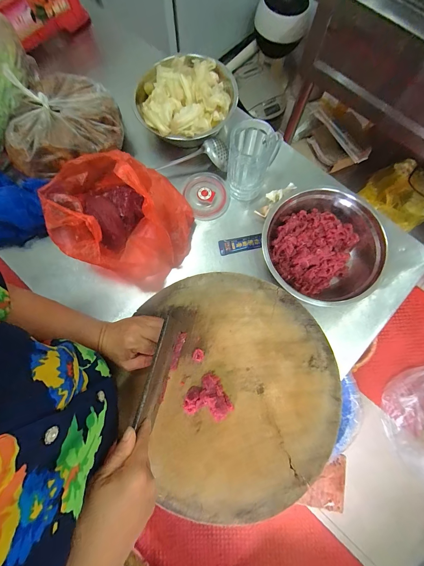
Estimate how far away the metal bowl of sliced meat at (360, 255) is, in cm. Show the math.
Edge pixels: (262, 247), (388, 247)
True size ≈ 23.2 cm
Size in the image = 388 - 262 = 126 px
Focal length ≈ 250 px
Depth = focal length * true size / size in the image = 250 * 23.2 / 126 = 46.0 cm
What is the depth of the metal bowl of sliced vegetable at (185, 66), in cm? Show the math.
Edge pixels: (134, 99), (238, 99)
True size ≈ 21.9 cm
Size in the image = 238 - 134 = 104 px
Depth = focal length * true size / size in the image = 250 * 21.9 / 104 = 52.6 cm
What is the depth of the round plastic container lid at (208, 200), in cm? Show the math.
Edge pixels: (205, 172), (206, 221)
True size ≈ 10.3 cm
Size in the image = sqrt((206 - 205)^2 + (221 - 172)^2) = 49 px
Depth = focal length * true size / size in the image = 250 * 10.3 / 49 = 52.6 cm
